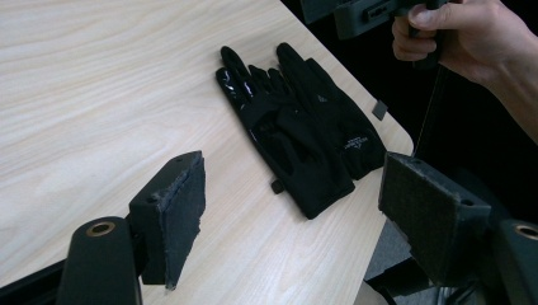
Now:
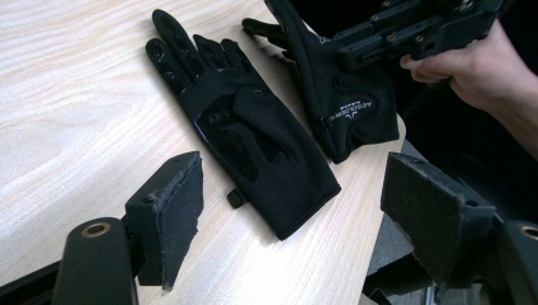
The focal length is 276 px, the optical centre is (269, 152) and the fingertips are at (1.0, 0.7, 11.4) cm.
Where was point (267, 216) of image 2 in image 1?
[299, 201]
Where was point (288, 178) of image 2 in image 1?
[315, 176]
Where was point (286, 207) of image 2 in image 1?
[313, 196]
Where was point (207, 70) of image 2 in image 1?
[259, 92]
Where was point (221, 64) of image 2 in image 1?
[268, 87]
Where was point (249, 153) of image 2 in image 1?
[287, 155]
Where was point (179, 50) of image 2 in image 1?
[239, 76]
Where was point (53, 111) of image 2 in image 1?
[160, 117]
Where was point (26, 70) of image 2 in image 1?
[143, 89]
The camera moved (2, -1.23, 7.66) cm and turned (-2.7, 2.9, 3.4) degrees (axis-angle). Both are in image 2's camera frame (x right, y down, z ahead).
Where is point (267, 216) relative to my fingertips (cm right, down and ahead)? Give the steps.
Match in image 1: (299, 201)
Lens distortion: small
Corrected for the turn = (299, 201) rotated by (2.7, -2.9, -3.4) degrees = (287, 186)
Disparity in y = 186 - 216 = -30 px
Pixels from centre = 186 - 152 = 34 px
Depth = (focal length · move down - pixels from centre · move ahead) / disparity = (276 · (-1.23) - 34 · 7.66) / (-30) = (-339.48 - 260.44) / (-30) = -599.92 / (-30) = 20.0 cm
Right of the camera = (x - centre x) · depth / focal length = (267 - 269) · 20.0 / 276 = -0.1 cm
Down from the camera = (y - centre y) · depth / focal length = (216 - 152) · 20.0 / 276 = 4.6 cm
Offset = (right, down, depth) - fingertips = (-0.1, 4.6, 20.0) - (1.0, 0.7, 11.4) = (-1.1, 3.9, 8.6) cm
If I closed now, would that point be between the fingertips? no
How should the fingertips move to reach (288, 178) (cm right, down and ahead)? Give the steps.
Match in image 1: (315, 176)
Lens distortion: small
Corrected for the turn = (315, 176) rotated by (2.7, -2.9, -3.4) degrees = (302, 160)
Disparity in y = 160 - 178 = -18 px
Pixels from centre = 160 - 152 = 8 px
Depth = (focal length · move down - pixels from centre · move ahead) / disparity = (276 · (-1.23) - 8 · 7.66) / (-18) = (-339.48 - 61.28) / (-18) = -400.76 / (-18) = 22.3 cm
Right of the camera = (x - centre x) · depth / focal length = (288 - 269) · 22.3 / 276 = 1.5 cm
Down from the camera = (y - centre y) · depth / focal length = (178 - 152) · 22.3 / 276 = 2.1 cm
Offset = (right, down, depth) - fingertips = (1.5, 2.1, 22.3) - (1.0, 0.7, 11.4) = (0.5, 1.4, 10.9) cm
If I closed now, would that point be between the fingertips? no
